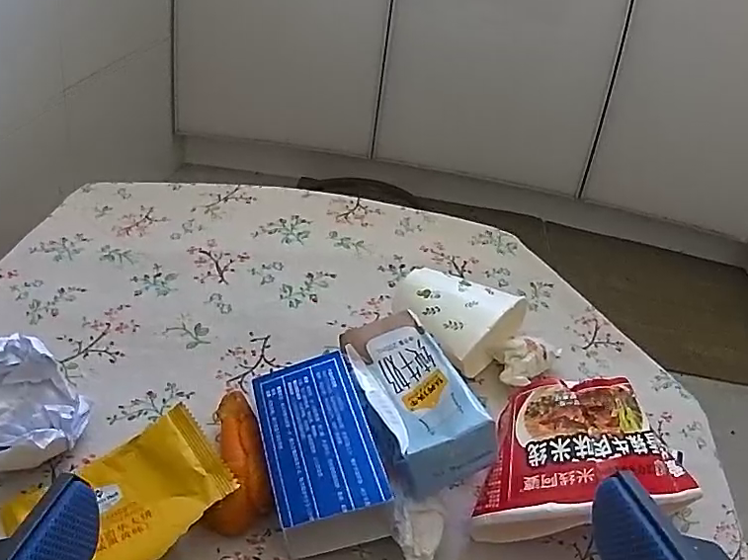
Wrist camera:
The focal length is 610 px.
1. As a diptych made by cutting this image in two, which panel omits the yellow wrapper, right or left?
[A] left [B] right
B
2. Imagine looking back at the camera from the far side of the scene. Would the yellow wrapper be on your left or right compared to the paper cup?
[A] right [B] left
A
